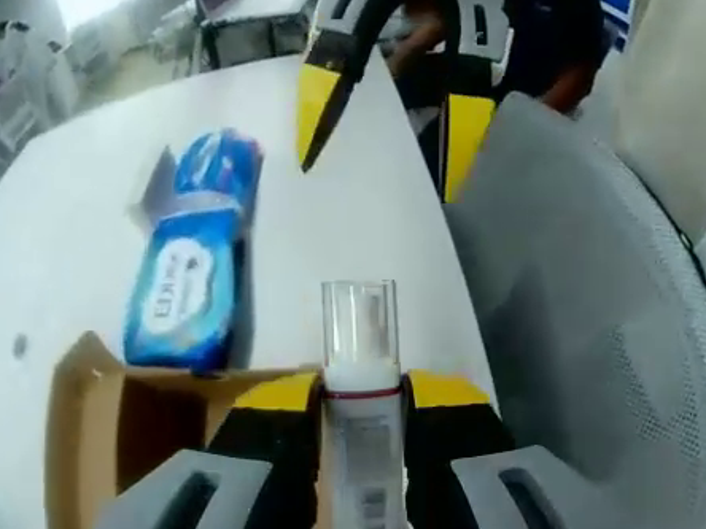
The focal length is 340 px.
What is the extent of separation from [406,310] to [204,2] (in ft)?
2.845

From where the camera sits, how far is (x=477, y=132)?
12.7 centimetres

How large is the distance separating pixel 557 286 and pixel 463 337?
0.316 ft

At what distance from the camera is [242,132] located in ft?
1.624

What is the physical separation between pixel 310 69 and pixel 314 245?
23.6 cm

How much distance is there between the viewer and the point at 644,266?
0.175 m

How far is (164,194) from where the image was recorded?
36.3 cm

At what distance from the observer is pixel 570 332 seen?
9.53 inches

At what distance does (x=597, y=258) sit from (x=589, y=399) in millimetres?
115

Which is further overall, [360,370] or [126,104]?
[126,104]

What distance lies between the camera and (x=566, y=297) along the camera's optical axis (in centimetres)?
24.7

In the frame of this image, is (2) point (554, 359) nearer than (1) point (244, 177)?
Yes

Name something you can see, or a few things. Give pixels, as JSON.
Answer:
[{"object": "white table", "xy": [48, 261]}, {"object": "clear plastic bottle", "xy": [361, 444]}, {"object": "box", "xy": [93, 428]}, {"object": "grey mesh chair", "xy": [605, 324]}]

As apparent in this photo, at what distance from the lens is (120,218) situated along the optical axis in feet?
1.343

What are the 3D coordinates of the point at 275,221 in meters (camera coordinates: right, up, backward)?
(-0.090, 0.049, -0.382)

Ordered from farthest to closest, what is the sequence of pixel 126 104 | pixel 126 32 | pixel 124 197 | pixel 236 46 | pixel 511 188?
1. pixel 126 32
2. pixel 236 46
3. pixel 126 104
4. pixel 124 197
5. pixel 511 188

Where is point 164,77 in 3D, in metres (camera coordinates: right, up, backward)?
(-1.897, 1.785, -2.558)

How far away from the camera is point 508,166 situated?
0.290 meters
